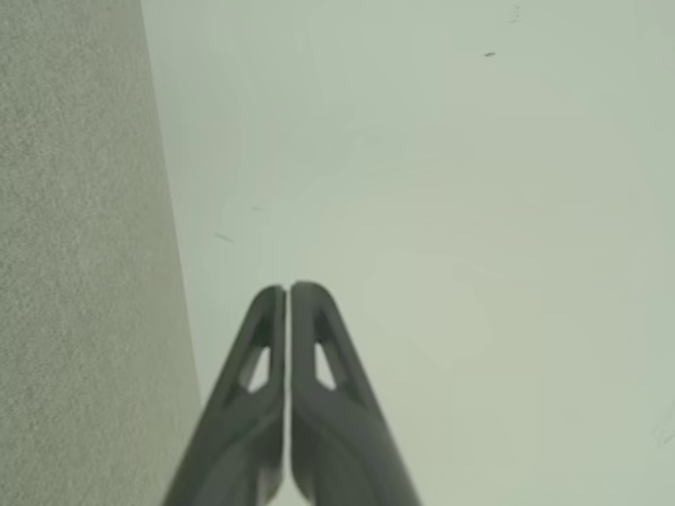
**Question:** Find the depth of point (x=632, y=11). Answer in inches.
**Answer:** Around 17.7 inches.

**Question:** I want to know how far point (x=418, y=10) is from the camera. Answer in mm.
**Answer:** Around 450 millimeters.

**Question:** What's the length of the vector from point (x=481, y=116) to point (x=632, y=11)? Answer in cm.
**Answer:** Around 11.2 centimeters.

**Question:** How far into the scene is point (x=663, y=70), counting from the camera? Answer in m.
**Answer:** Around 0.461 meters.

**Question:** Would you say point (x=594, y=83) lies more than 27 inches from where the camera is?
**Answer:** No.

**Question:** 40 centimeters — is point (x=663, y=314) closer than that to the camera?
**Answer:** No.

